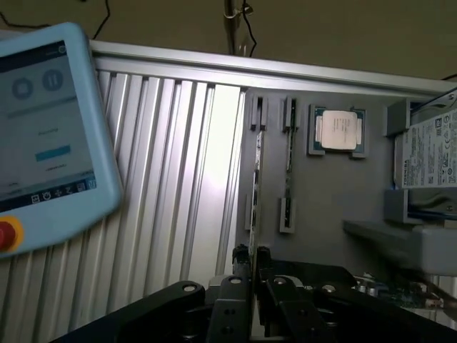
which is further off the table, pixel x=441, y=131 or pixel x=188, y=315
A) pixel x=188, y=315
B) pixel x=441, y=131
A)
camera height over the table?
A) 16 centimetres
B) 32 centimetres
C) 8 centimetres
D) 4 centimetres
B)
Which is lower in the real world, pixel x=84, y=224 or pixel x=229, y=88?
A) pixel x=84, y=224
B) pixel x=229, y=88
B)
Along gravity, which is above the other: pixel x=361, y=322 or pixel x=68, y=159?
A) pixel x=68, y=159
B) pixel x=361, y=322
B)
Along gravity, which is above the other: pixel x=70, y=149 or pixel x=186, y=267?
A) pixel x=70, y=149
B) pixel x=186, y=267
A)
